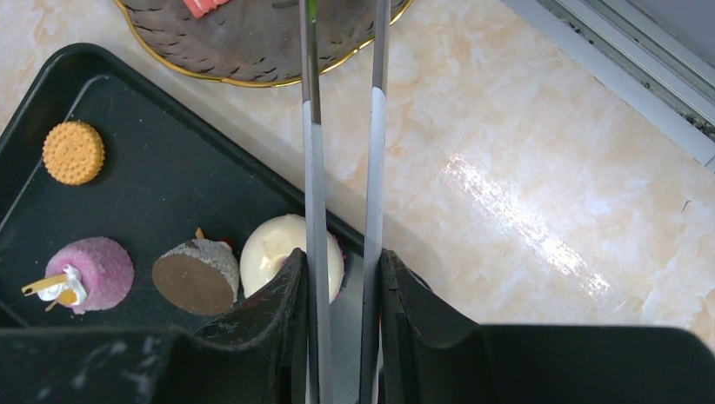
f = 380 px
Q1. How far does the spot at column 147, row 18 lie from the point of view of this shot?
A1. 263 mm

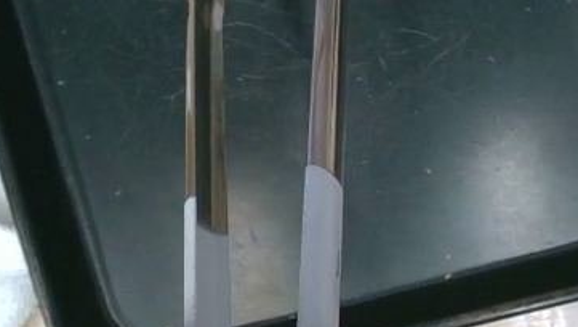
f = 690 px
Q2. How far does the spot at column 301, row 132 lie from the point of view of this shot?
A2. 276 mm

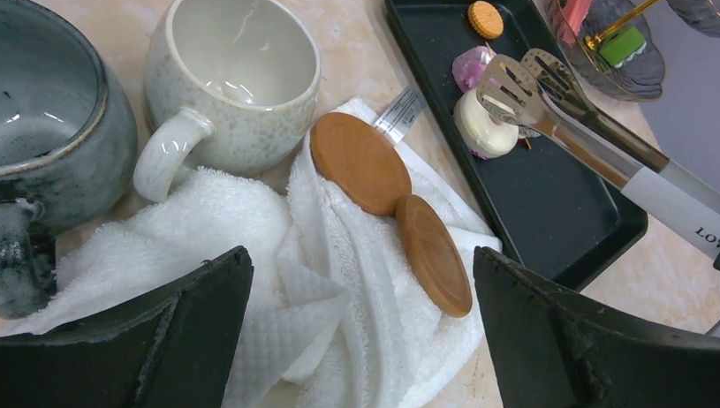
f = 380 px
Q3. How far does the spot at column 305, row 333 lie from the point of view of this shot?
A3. 153 mm

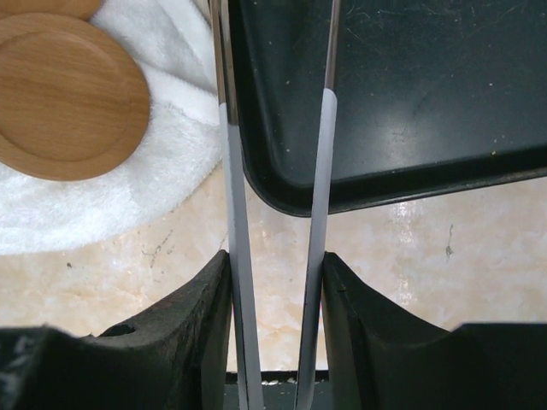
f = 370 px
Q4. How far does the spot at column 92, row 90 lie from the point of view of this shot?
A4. 211 mm

